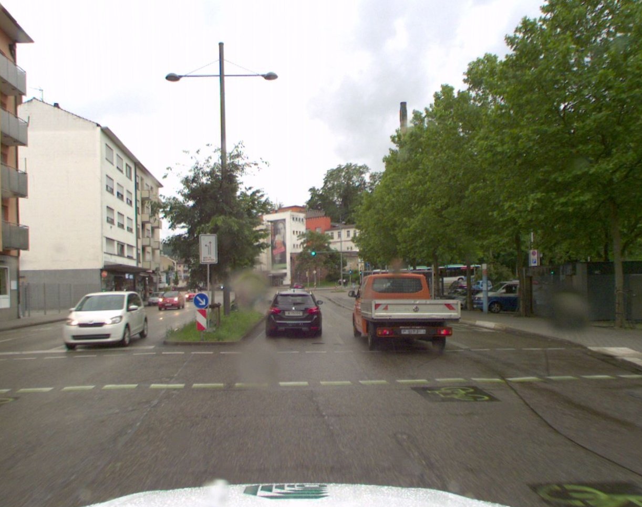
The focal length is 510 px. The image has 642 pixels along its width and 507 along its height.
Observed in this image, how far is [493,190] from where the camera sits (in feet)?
74.5

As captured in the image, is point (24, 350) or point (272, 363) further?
point (24, 350)

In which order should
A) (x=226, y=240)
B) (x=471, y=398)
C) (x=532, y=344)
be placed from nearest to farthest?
1. (x=471, y=398)
2. (x=532, y=344)
3. (x=226, y=240)

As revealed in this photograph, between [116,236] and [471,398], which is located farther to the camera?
[116,236]

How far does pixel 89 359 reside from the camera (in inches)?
422

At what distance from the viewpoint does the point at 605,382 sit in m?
8.68

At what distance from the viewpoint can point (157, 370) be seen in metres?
9.21

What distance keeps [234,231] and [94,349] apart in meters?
5.06

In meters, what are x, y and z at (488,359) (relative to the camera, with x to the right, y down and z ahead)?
(3.50, 2.25, 11.04)

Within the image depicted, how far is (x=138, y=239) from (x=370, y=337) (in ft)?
170

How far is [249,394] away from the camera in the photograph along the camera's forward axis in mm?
7280

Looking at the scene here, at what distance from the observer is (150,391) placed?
7370 mm

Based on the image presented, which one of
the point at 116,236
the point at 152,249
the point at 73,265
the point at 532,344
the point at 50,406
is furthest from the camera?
the point at 152,249

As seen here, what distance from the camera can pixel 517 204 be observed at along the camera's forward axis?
59.7ft

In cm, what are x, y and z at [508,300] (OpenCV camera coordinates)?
(1094, 285, 3118)

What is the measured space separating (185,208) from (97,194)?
3274cm

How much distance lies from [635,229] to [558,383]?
106 ft

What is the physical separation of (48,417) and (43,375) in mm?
3434

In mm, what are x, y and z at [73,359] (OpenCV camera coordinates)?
(-5665, 2377, 11016)

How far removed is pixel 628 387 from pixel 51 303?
112 feet

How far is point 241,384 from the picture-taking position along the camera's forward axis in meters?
8.02

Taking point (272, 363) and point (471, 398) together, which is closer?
point (471, 398)

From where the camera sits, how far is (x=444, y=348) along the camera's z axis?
1211cm
